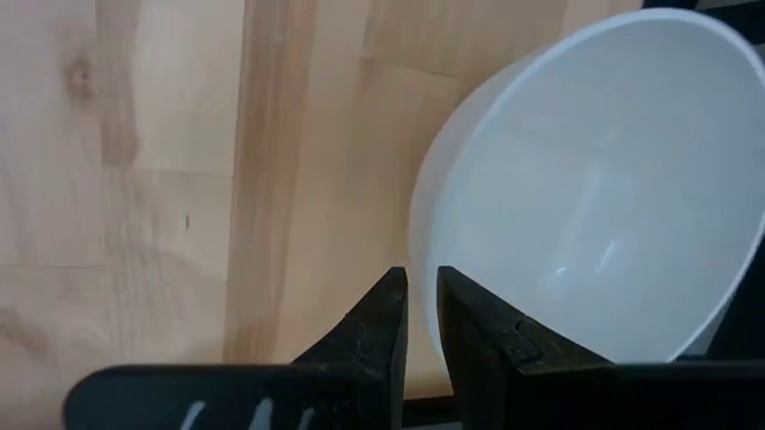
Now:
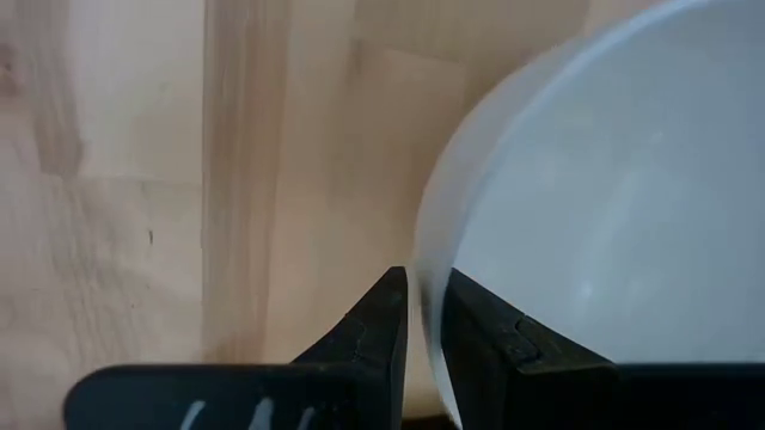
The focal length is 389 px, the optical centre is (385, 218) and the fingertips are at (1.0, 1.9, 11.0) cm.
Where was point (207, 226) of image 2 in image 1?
[235, 214]
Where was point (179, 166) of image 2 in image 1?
[215, 160]
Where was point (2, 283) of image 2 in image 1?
[61, 258]
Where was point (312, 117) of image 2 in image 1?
[328, 123]
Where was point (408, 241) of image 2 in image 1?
[404, 236]
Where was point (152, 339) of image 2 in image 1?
[182, 316]
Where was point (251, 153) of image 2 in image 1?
[275, 152]
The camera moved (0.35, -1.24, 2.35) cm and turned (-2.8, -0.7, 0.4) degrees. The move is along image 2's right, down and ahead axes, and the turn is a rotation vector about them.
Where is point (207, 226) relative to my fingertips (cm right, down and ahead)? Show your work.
Match in image 1: (235, 214)
Lens distortion: small
With the camera's turn undone = (235, 214) rotated by (2.8, 0.7, -0.4) degrees = (240, 196)
Parallax in x = 240 − 207 = 33 px
Pixels from centre = 240 − 385 = -145 px
Depth = (focal length × move right − pixels from centre × move ahead) ÷ parallax = (389 × 0.35 − (-145) × 2.35) ÷ 33 = (136.15 − (-340.75)) ÷ 33 = 476.9 ÷ 33 = 14.5 cm
Right of the camera = (x − centre x) × depth ÷ focal length = (207 − 385) × 14.5 ÷ 389 = -6.6 cm
Down from the camera = (y − centre y) × depth ÷ focal length = (226 − 218) × 14.5 ÷ 389 = 0.3 cm
From the fingertips = (right, down, depth) − fingertips = (-6.6, 0.3, 14.5) − (1.0, 1.9, 11.0) = (-7.6, -1.6, 3.5) cm
If I closed now, would that point be between the fingertips? no
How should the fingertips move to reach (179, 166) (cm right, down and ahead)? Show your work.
Match in image 1: (215, 160)
Lens distortion: small
With the camera's turn undone = (215, 160) rotated by (2.8, 0.7, -0.4) degrees = (219, 142)
Parallax in x = 219 − 179 = 40 px
Pixels from centre = 219 − 385 = -166 px
Depth = (focal length × move right − pixels from centre × move ahead) ÷ parallax = (389 × 0.35 − (-166) × 2.35) ÷ 40 = (136.15 − (-390.1)) ÷ 40 = 526.25 ÷ 40 = 13.2 cm
Right of the camera = (x − centre x) × depth ÷ focal length = (179 − 385) × 13.2 ÷ 389 = -7.0 cm
Down from the camera = (y − centre y) × depth ÷ focal length = (166 − 218) × 13.2 ÷ 389 = -1.8 cm
From the fingertips = (right, down, depth) − fingertips = (-7.0, -1.8, 13.2) − (1.0, 1.9, 11.0) = (-8.0, -3.7, 2.2) cm
If I closed now, would that point be between the fingertips? no
